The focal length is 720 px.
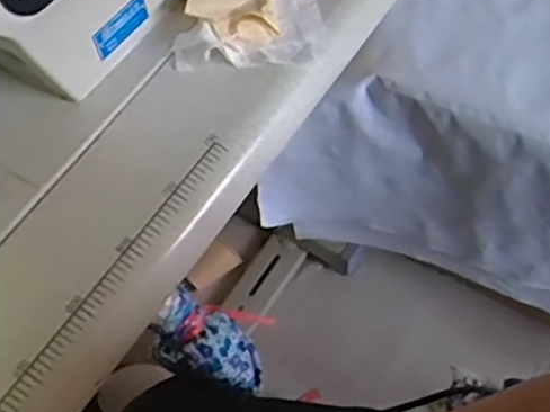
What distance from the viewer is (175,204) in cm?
53.4

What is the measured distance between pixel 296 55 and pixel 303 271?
2.467ft

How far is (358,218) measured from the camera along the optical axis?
1069 mm

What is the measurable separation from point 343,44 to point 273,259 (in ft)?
2.412

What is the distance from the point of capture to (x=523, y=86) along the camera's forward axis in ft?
2.676

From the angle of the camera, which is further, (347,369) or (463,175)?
(347,369)

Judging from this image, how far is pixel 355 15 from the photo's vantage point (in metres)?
0.616

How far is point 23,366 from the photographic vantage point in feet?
1.590

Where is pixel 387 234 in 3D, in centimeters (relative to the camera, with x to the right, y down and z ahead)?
(17.0, 4.3, 107.8)

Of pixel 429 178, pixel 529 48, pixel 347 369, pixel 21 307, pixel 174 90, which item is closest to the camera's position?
pixel 21 307

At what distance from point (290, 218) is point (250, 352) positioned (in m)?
0.394

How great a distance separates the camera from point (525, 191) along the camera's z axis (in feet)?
2.774

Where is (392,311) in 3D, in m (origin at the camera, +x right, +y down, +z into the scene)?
(0.204, 0.181, 1.235)

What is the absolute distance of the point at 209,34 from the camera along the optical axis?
0.575 meters

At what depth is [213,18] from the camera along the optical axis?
22.86 inches

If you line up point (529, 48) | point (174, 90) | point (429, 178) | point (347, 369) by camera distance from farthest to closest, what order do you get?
1. point (347, 369)
2. point (429, 178)
3. point (529, 48)
4. point (174, 90)

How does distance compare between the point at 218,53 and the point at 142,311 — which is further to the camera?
the point at 218,53

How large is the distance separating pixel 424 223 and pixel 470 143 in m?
0.198

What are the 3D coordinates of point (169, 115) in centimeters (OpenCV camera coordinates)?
(-8.1, -7.0, 56.1)

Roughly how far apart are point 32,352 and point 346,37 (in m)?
0.346

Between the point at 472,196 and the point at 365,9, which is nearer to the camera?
the point at 365,9

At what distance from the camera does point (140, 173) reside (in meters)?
0.536

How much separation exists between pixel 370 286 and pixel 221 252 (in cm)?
27.1
